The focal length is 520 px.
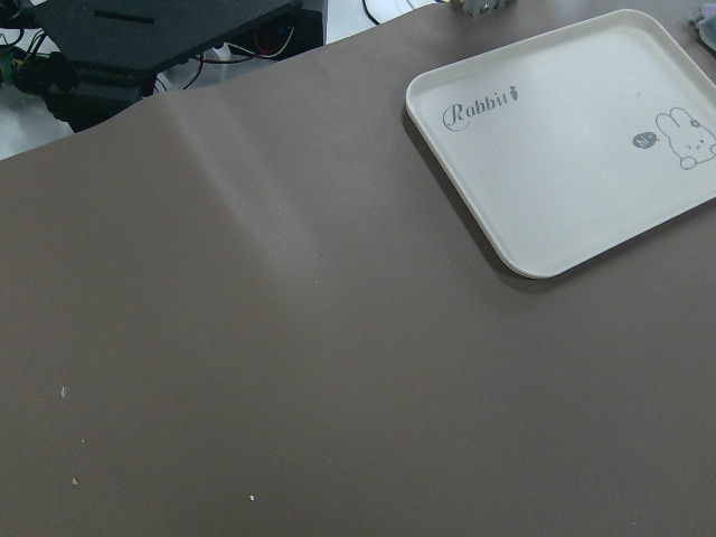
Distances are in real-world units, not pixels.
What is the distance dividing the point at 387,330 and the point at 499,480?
13.0 centimetres

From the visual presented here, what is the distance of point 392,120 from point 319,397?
0.840 feet

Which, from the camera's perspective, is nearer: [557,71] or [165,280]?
[165,280]

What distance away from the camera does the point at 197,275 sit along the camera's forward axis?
0.396 metres

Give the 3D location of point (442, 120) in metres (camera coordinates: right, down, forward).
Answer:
(0.077, -0.138, 0.476)

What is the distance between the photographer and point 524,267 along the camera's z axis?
1.392 ft

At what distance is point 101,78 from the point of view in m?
0.440

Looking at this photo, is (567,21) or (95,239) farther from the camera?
(567,21)

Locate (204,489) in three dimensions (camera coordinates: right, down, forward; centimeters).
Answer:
(-10.1, 14.3, 34.0)

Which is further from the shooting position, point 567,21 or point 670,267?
point 567,21

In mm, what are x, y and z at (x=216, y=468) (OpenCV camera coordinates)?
(-94, 131, 346)

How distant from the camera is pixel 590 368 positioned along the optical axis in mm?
401

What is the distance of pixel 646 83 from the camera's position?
1.715ft

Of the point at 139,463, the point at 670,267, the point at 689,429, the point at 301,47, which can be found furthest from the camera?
the point at 301,47

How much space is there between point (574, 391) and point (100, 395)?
0.342 metres

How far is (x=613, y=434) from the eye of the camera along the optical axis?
383 mm

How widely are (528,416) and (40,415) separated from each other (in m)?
0.339

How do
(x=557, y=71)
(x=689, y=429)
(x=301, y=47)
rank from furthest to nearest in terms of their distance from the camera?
(x=301, y=47), (x=557, y=71), (x=689, y=429)

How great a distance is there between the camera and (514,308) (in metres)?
0.414

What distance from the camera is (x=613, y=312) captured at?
1.382 feet

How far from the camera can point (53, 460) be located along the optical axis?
337 mm

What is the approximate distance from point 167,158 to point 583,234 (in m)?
0.357

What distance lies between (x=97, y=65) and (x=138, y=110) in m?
0.047
